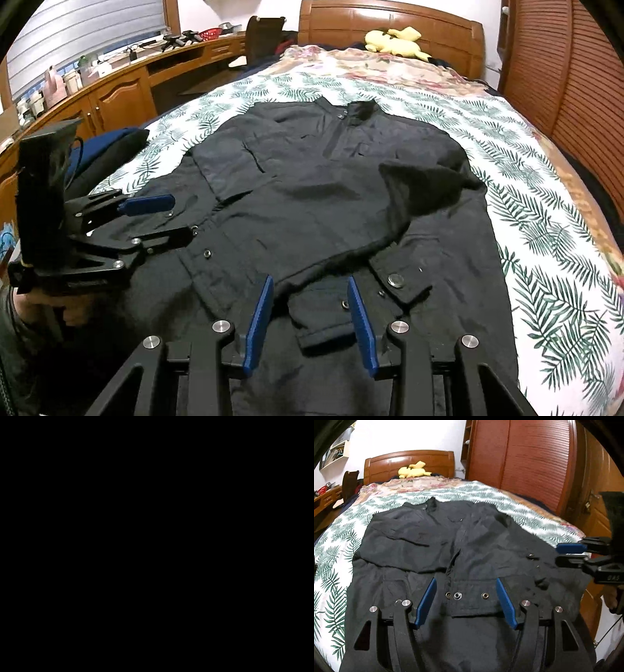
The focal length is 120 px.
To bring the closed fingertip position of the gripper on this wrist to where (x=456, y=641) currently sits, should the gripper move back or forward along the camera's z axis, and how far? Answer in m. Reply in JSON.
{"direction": "back", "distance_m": 0.023}

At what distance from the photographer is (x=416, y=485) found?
108.2 cm

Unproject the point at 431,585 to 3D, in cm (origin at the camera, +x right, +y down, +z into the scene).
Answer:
(-3.1, 3.1, 10.0)

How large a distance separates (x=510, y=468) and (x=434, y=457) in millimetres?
1214

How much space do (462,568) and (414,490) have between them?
38.19 inches

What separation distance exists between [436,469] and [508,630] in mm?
1958

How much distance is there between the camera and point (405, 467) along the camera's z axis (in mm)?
1151

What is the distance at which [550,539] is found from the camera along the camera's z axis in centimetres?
37.2

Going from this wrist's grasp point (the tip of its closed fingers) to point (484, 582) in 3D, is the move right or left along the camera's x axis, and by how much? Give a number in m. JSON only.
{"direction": "right", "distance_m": 0.028}

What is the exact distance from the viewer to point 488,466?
1.112 meters

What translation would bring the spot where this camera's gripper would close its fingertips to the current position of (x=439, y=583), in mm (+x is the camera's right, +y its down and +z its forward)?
(-42, 16, 47)

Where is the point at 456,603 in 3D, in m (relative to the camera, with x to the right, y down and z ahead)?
(-0.012, 0.072, 0.150)

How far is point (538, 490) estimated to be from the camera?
0.723m

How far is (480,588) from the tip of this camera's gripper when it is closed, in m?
0.049

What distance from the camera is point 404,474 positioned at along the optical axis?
1.149 metres

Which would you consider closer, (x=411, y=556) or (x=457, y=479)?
(x=411, y=556)

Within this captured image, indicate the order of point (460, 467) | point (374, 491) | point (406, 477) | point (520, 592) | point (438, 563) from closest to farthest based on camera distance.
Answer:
point (520, 592)
point (438, 563)
point (374, 491)
point (406, 477)
point (460, 467)

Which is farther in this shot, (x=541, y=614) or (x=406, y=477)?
(x=406, y=477)

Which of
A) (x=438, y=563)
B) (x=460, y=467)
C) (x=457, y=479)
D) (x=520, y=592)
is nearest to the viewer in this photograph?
(x=520, y=592)

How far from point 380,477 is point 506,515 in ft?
5.636

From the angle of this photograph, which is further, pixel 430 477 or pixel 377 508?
pixel 430 477

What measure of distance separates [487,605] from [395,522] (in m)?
0.353

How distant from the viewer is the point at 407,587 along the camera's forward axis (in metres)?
0.160

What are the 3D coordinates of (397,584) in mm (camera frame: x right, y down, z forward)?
(-110, 53, 163)

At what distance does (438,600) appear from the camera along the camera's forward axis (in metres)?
0.152

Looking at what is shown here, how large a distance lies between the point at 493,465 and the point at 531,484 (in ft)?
1.751

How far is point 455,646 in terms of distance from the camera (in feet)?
0.332
